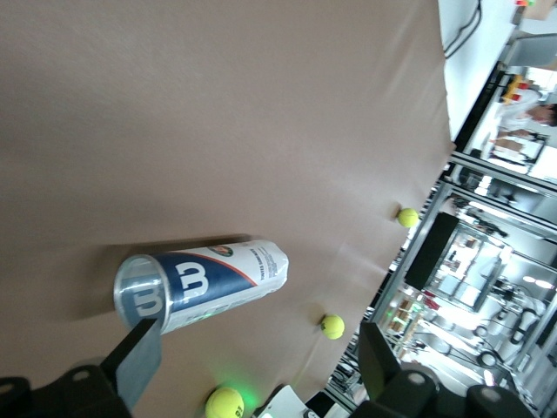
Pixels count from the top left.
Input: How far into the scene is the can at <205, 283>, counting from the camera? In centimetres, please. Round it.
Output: 32 cm
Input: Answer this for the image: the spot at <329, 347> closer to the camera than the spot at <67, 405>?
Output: no
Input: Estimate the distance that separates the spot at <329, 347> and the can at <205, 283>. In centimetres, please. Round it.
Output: 105 cm
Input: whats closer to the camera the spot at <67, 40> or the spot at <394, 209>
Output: the spot at <67, 40>
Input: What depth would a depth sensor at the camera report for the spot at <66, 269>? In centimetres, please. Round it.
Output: 27 cm
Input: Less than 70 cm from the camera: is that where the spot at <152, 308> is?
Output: yes
